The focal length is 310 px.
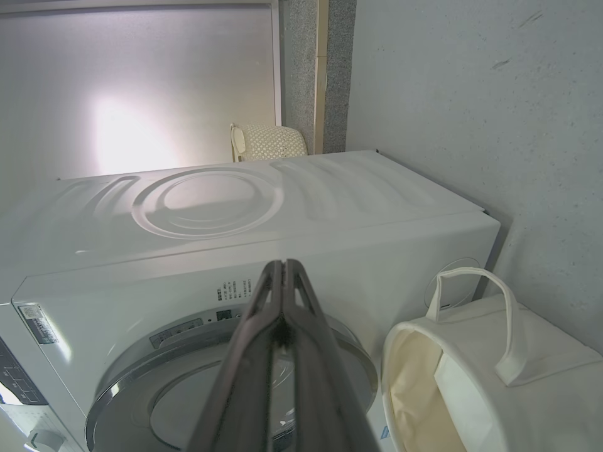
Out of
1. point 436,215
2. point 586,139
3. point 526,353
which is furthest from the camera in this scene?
point 436,215

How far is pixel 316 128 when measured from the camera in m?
1.035

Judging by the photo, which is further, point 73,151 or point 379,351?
point 73,151

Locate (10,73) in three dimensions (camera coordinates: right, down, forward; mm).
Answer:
(-942, -498, 907)

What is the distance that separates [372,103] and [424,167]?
0.288 m

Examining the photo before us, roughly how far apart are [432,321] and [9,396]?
62.3 cm

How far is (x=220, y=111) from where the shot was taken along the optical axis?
3.895 ft

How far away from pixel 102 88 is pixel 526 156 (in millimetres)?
1226

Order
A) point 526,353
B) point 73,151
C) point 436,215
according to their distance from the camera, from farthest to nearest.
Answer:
point 73,151
point 436,215
point 526,353

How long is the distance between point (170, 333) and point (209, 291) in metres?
0.079

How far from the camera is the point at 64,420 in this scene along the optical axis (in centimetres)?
45.1

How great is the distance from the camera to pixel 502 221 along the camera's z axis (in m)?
0.549

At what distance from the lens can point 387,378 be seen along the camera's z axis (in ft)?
1.887

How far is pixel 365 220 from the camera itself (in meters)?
0.504

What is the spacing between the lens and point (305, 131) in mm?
1099

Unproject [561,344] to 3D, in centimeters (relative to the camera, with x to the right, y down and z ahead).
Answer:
(34.7, 15.8, 42.0)

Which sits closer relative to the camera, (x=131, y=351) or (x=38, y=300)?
(x=38, y=300)

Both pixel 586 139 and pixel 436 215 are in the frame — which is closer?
pixel 586 139

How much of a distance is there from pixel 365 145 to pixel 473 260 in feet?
1.753

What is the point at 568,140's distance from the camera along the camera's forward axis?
0.429 m

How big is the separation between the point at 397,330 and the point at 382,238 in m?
0.160

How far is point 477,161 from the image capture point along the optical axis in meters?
0.585

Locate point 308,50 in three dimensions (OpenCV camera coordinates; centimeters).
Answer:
(2.2, -56.4, 98.4)
